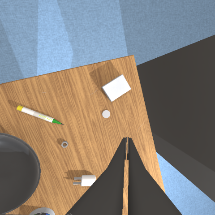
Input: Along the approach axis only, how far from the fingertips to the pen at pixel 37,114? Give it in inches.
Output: 6.6 in or so.
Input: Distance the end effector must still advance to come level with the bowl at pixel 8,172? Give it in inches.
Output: About 4.7 in.
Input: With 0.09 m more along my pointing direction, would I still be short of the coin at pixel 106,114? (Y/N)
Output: Y
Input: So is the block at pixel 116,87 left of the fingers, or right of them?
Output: From what I can see, left.
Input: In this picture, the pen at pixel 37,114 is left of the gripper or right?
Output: Going by the photo, left.
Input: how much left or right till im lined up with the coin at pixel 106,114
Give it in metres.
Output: About 0.054 m to the left, I think.
